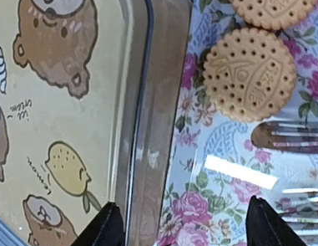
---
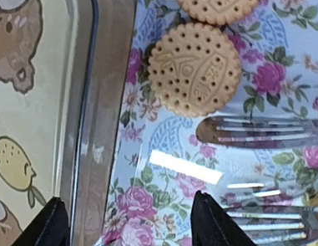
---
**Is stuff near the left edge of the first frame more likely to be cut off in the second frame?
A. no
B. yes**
B. yes

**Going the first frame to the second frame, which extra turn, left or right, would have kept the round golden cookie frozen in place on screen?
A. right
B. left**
B. left

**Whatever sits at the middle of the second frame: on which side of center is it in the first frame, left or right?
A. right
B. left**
A. right

